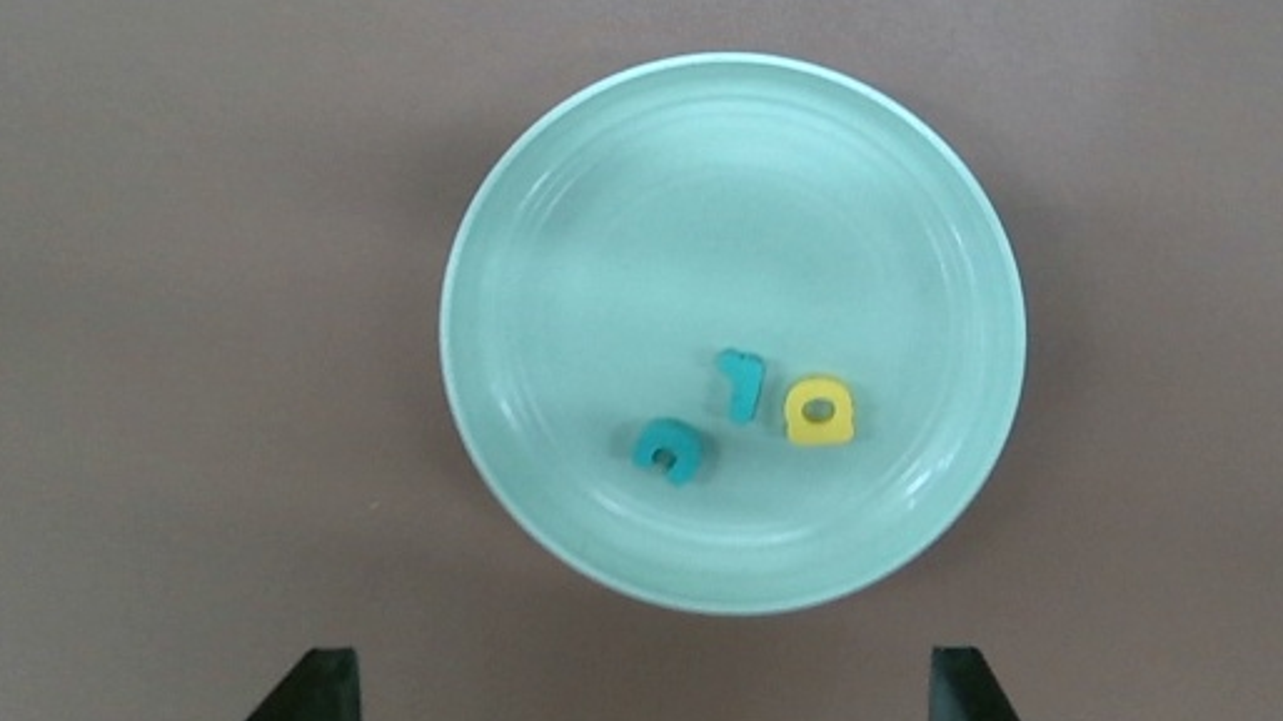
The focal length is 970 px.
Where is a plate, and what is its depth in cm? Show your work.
Pixel: (755, 205)
Endpoints: (440, 333), (1024, 333)
Size in pixels = 1024 - 440 = 584 px
Real size ≈ 19.7 cm
Distance from the camera = focal length × real size / size in pixels = 970 × 19.7 / 584 = 32.7 cm
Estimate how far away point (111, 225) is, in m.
0.354
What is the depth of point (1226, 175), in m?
0.326
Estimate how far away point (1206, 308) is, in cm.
33.7
